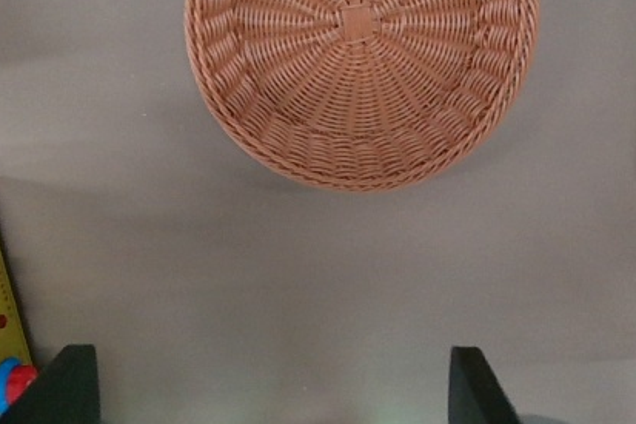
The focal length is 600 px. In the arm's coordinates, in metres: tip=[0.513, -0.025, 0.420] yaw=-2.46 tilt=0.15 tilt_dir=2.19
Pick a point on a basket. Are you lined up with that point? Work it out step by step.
Basket: pixel (361, 2)
Where the gripper would land: (310, 84)
Gap right in the image ~ 0.047 m
Gap up in the image ~ 0.072 m
Image right, in the arm's axes = (cos(yaw), sin(yaw)) = (cos(-2.46), sin(-2.46)) = (-0.777, -0.630)
Image up, in the arm's axes = (-sin(yaw), cos(yaw)) = (0.630, -0.777)
Move = gap right * image right + gap up * image up = 0.047 * (-0.777, -0.630) + 0.072 * (0.630, -0.777) = (0.009, -0.086) m
Goal = tip + move = (0.513, -0.025) + (0.009, -0.086) = (0.522, -0.111) m
Distance to move = sqrt(0.009**2 + (-0.086)**2) = 0.086 m
Lined up (within 0.02 m)? 0.086 >= 0.02, so no
